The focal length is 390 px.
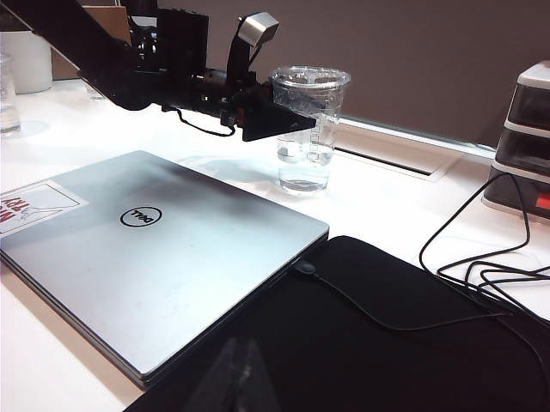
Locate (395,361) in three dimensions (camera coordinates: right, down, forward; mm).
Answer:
(80, 108, 271)

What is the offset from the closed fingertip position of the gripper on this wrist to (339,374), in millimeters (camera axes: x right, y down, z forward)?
(48, 75, 164)

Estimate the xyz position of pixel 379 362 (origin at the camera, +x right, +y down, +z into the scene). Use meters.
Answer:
(0.068, 0.109, 0.269)

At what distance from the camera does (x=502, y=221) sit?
455 millimetres

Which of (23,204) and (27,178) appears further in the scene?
(27,178)

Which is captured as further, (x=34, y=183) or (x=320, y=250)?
(x=34, y=183)

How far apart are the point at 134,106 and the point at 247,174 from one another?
0.564 feet

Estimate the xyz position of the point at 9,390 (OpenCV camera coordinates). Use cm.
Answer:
(-17.2, 11.9, 24.7)

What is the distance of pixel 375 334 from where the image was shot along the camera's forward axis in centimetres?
29.2

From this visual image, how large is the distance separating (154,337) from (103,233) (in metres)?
0.150

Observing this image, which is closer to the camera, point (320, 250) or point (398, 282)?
point (398, 282)

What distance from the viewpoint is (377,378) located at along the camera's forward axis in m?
0.259

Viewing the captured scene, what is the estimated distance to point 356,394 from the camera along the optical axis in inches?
9.76

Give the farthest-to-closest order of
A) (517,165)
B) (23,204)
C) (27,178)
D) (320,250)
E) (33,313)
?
1. (27,178)
2. (517,165)
3. (23,204)
4. (320,250)
5. (33,313)

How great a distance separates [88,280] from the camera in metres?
0.317

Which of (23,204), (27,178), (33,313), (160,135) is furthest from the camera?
(160,135)

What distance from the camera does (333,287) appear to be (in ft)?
1.092

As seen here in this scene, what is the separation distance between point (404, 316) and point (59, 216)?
341 millimetres

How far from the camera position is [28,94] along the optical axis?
2.930 feet

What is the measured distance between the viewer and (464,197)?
1.655ft

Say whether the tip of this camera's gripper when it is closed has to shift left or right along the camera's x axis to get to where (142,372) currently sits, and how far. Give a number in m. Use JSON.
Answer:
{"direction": "left", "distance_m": 0.077}

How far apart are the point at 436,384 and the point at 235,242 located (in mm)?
199

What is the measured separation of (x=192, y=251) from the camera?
35.2 centimetres

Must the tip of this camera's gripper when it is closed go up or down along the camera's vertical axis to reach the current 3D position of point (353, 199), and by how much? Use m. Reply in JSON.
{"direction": "up", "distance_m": 0.044}

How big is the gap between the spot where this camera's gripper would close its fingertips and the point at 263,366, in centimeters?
18.1

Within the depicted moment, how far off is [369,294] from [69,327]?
23.7 centimetres

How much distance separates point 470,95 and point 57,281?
601 millimetres
